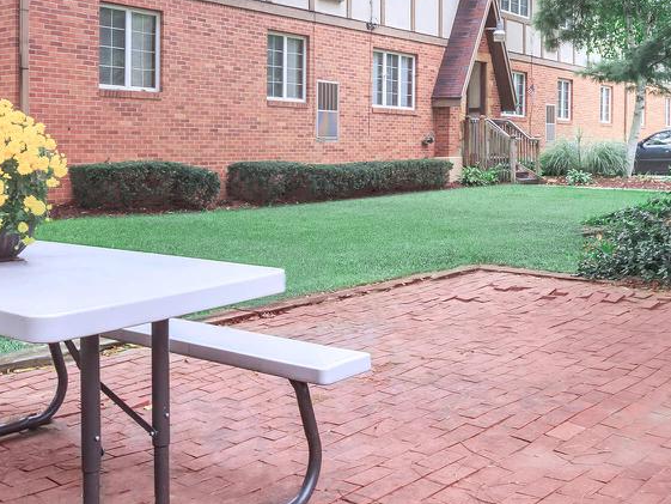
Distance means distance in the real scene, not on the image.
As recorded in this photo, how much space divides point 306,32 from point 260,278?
13268mm

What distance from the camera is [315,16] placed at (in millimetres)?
15266

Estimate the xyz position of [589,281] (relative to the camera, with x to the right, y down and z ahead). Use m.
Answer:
(2.25, 0.25, 7.34)

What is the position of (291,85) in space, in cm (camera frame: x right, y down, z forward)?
(-84, -316, 1521)

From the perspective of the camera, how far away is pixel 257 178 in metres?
13.6

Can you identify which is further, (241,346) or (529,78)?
(529,78)

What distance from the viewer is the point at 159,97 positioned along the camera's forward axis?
492 inches

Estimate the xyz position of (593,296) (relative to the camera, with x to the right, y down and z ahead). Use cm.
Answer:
(211, 35, 680)

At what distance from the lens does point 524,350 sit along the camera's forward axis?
16.9ft

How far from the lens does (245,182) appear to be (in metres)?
13.7

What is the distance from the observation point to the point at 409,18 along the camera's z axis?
1786cm

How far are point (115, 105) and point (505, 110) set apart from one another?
39.2 feet

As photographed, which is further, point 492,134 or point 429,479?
point 492,134

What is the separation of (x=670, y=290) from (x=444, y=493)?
4.81 m

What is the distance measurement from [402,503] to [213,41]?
11371 mm

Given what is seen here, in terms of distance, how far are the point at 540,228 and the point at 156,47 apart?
6.41m

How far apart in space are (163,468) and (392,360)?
2.52 meters

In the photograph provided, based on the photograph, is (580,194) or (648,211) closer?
(648,211)

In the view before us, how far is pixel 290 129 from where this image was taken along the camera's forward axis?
15.0 metres

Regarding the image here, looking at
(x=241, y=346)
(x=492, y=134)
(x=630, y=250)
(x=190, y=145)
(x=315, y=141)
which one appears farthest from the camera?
(x=492, y=134)

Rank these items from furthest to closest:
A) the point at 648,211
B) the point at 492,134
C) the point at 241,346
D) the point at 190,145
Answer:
the point at 492,134, the point at 190,145, the point at 648,211, the point at 241,346

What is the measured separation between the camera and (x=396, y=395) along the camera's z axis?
4199 millimetres

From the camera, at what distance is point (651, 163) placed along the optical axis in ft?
73.8
